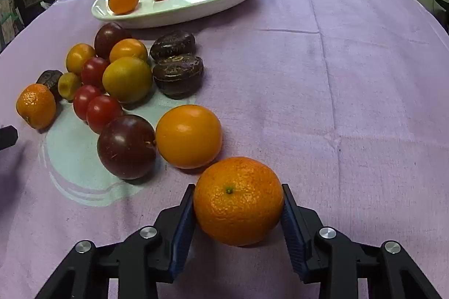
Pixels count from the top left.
The orange at pixel <189, 137> — how wide is it in reality?
[A] 16.8 cm
[B] 6.2 cm
[C] 10.2 cm
[D] 3.7 cm

D

Could you work out the distance between the purple cloth at pixel <334, 81> and the orange at pixel <189, 137>?
[A] 4.3 cm
[B] 13.1 cm
[C] 22.7 cm
[D] 7.5 cm

B

Which is the far one, the orange at pixel <189, 137> or the purple cloth?
[A] the orange
[B] the purple cloth

B

Tell me how far into the scene the red cherry tomato at pixel <104, 109> sits, measured from the camera.
[A] 13.6 cm
[B] 8.5 cm

A

